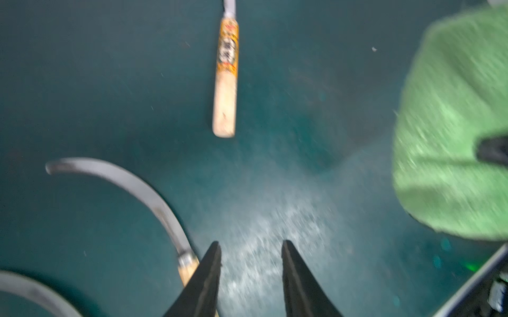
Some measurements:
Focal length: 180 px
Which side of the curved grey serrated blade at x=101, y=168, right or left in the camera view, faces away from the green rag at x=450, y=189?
left
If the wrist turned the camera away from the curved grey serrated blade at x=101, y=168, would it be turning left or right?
right
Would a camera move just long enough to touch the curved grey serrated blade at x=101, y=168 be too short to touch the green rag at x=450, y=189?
no
